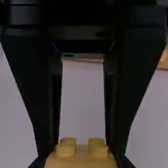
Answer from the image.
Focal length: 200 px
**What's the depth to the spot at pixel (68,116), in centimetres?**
38.5 cm.

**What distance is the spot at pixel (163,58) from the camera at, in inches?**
Estimated at 18.2 in.

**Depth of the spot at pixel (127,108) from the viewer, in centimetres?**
Roughly 9.5 cm from the viewpoint.

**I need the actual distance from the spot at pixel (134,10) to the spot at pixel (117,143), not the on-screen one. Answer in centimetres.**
Around 6.3 cm.

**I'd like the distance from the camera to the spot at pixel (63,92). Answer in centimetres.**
42.1 cm or so.

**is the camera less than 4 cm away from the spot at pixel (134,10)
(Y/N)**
N

